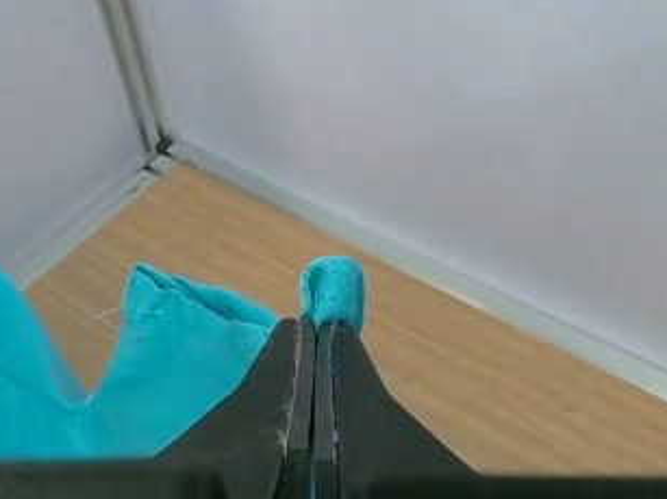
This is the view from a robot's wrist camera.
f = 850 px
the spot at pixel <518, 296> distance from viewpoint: 81 cm
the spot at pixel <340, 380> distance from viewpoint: 11 cm
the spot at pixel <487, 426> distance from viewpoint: 71 cm
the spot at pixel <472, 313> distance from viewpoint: 79 cm
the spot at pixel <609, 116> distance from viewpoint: 61 cm
